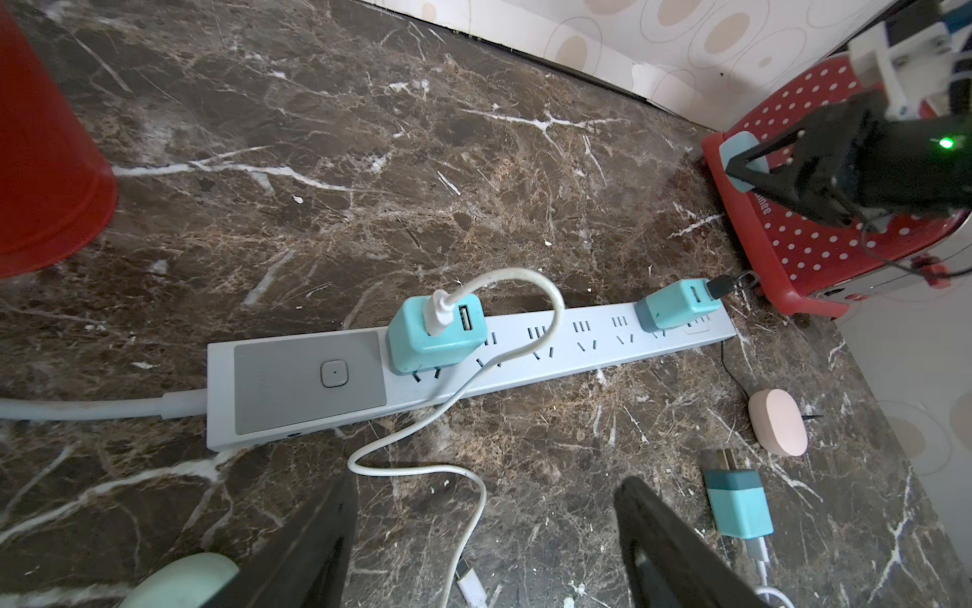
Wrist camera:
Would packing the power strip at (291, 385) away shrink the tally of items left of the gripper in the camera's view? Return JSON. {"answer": "yes"}
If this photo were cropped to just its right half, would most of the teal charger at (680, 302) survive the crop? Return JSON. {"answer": "yes"}
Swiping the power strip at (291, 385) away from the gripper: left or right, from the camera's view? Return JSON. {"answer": "left"}
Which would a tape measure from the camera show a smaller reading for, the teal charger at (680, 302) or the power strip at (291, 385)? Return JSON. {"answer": "the power strip"}
